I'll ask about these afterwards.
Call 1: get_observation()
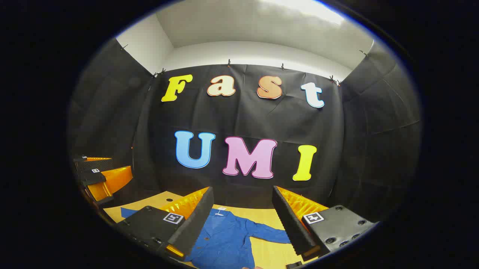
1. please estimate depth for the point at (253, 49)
About 39.7 in from the camera.
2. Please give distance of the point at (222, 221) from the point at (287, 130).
The distance is about 31.5 in.
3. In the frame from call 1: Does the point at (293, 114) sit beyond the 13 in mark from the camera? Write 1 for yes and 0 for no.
1
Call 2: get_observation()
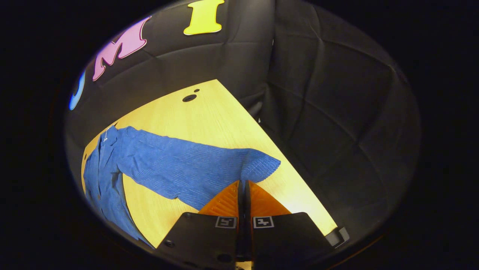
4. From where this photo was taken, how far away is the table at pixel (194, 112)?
Close to 11.9 in.
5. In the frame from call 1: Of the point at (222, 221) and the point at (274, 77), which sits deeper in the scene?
That would be the point at (274, 77).
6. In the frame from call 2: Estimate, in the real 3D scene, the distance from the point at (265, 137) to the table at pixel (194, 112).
Around 7.9 in.
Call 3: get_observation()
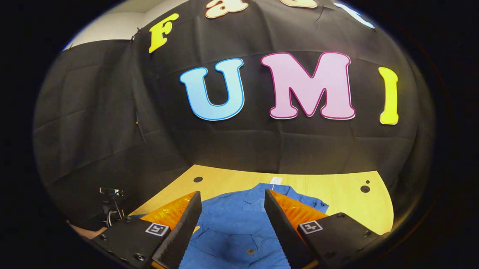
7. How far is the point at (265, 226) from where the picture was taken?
The camera is 13.1 in from the point at (265, 226).
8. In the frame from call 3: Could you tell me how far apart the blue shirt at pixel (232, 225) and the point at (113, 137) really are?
About 36.4 in apart.
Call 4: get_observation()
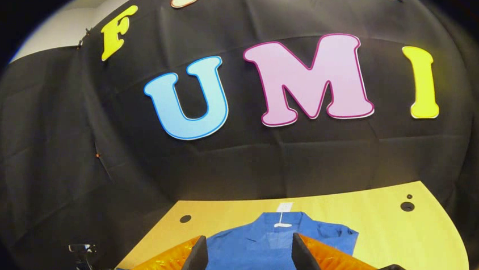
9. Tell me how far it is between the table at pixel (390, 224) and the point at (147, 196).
Around 41.1 in, point to point.
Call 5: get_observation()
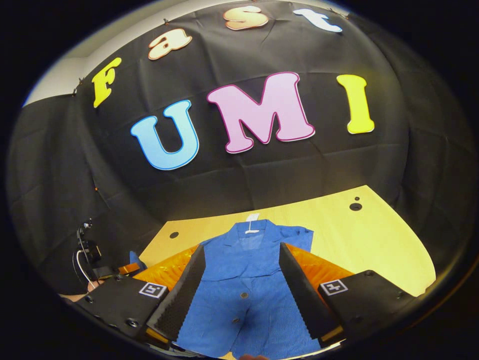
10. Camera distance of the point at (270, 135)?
I'd estimate 22.6 in.
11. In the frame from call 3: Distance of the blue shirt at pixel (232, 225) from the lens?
I'd estimate 14.0 in.
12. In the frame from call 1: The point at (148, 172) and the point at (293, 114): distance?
Best guess: 52.9 in.
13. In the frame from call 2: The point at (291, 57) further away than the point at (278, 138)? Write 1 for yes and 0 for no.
0
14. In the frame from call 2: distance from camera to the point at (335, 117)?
That's 14.1 in.
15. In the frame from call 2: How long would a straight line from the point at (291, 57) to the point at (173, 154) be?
approx 23.9 in
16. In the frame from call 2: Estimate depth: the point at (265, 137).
The depth is 9.0 in.
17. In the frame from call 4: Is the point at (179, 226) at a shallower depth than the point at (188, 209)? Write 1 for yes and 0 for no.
1
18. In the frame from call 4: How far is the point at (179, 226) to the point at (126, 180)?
About 16.0 in, straight-line.
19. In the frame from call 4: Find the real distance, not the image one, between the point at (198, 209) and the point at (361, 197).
My estimate is 26.4 in.
